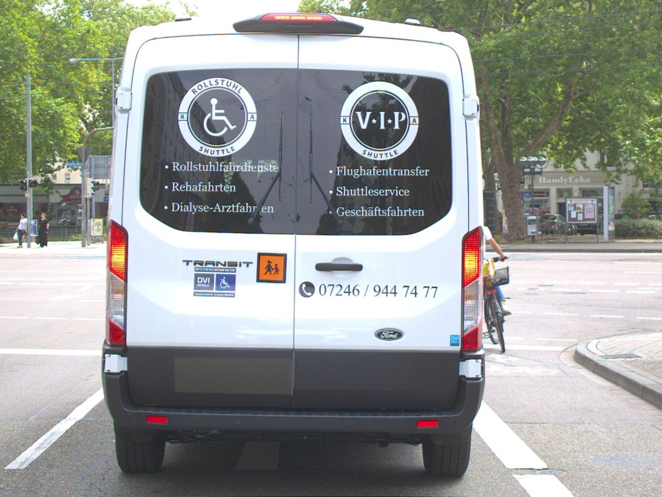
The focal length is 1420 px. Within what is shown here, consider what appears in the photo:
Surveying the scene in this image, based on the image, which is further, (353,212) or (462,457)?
(462,457)

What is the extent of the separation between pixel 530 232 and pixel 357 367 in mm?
59059

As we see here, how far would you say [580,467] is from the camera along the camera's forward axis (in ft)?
28.1

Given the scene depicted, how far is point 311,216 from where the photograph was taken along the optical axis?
707 cm

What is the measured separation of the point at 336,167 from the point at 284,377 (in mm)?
1072

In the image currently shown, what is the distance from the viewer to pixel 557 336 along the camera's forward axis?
61.4ft

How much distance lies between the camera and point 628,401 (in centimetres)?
1179

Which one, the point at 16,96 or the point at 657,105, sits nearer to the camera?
the point at 657,105

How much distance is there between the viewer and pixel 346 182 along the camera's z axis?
7019 mm

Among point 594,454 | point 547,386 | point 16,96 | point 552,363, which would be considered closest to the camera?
point 594,454

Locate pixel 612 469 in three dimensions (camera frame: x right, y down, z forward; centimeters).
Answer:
(171, 133, 863)

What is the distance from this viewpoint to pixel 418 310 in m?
7.10

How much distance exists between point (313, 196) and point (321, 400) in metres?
1.02

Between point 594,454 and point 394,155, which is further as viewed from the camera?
point 594,454

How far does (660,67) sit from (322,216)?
171 feet

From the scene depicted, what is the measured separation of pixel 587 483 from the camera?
8139mm

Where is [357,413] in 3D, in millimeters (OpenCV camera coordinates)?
(133, 816, 7094)

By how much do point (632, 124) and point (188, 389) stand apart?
6520 centimetres

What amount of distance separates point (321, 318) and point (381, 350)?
338 millimetres

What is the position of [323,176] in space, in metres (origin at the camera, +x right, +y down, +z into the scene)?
(-0.04, -0.36, 7.16)

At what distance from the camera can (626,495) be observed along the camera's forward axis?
7.90 meters

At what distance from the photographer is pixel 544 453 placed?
9162 millimetres

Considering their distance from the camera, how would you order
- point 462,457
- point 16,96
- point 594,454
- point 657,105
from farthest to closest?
point 16,96 > point 657,105 > point 594,454 > point 462,457
